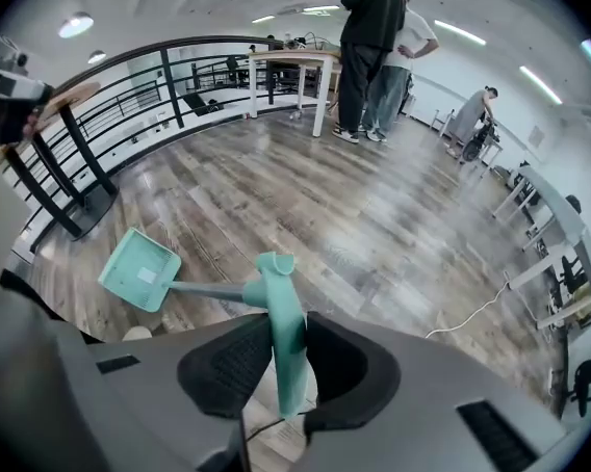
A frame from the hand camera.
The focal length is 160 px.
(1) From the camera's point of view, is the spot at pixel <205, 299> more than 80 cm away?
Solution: no
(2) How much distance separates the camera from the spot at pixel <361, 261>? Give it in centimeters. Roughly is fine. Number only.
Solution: 64
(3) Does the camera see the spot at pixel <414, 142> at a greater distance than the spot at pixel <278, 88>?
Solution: no
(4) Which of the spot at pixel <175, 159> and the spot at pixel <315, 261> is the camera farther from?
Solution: spot at pixel <175, 159>
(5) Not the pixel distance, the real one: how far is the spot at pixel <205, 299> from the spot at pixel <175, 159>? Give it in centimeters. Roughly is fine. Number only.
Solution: 117
